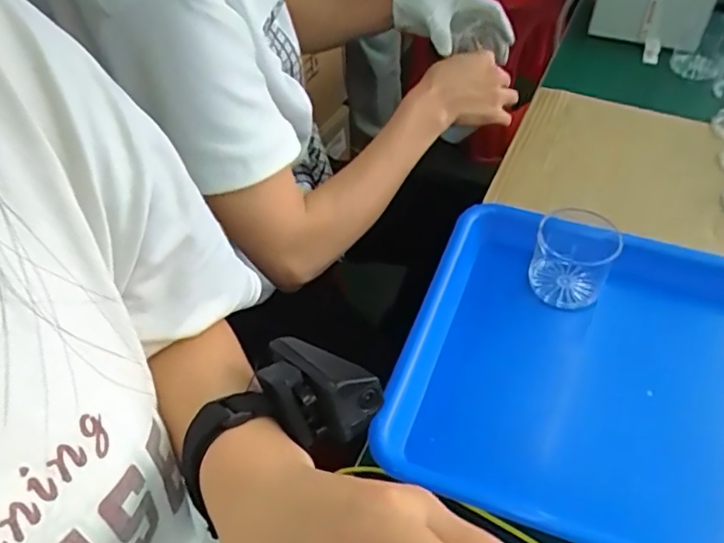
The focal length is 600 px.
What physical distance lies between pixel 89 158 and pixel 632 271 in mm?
394

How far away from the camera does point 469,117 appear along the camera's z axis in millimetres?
567

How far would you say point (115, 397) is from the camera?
0.829 feet

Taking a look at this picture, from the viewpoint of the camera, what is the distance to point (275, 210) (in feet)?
1.552

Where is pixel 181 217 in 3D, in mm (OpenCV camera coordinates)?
(-91, -27, 306)

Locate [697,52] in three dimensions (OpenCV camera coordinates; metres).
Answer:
(0.367, -0.240, 0.641)

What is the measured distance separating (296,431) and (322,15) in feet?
3.099

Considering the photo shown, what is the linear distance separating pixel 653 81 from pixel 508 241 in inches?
13.63

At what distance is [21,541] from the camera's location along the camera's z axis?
0.217 m

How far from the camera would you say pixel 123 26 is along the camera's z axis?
0.387 meters

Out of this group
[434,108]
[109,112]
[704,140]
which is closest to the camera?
[109,112]

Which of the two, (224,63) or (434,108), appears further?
(434,108)

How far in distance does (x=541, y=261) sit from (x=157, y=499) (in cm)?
32.0

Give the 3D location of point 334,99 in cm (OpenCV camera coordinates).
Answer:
(-5.3, -34.2, 118.8)

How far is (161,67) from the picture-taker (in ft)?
1.310

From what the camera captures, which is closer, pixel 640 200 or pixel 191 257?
pixel 191 257

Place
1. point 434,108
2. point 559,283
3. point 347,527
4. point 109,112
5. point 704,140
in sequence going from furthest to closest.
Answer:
point 704,140, point 434,108, point 559,283, point 109,112, point 347,527

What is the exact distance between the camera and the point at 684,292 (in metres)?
0.461

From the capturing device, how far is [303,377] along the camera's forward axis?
11.13 inches

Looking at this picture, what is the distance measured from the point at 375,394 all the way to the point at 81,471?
0.412ft

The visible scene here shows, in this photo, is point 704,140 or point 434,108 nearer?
point 434,108

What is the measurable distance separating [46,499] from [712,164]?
25.44 inches

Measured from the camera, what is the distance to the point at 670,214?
69.2 cm
